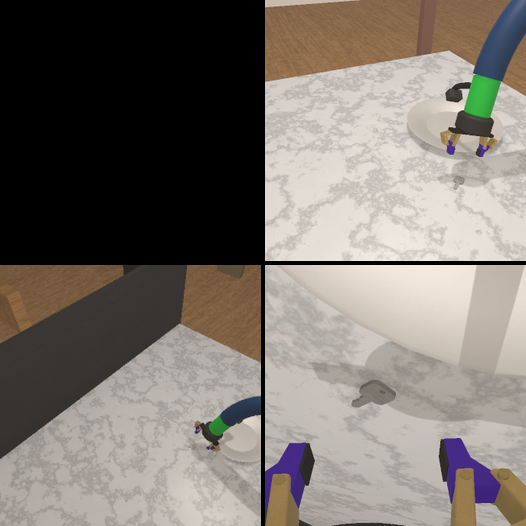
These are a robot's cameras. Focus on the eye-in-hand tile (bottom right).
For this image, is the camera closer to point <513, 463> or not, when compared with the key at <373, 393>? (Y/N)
N
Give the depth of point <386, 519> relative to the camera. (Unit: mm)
552 mm
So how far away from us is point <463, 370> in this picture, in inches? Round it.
6 in
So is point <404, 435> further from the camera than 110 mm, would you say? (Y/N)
Y
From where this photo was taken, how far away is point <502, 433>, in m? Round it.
0.19 m
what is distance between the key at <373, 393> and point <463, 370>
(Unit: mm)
61 mm
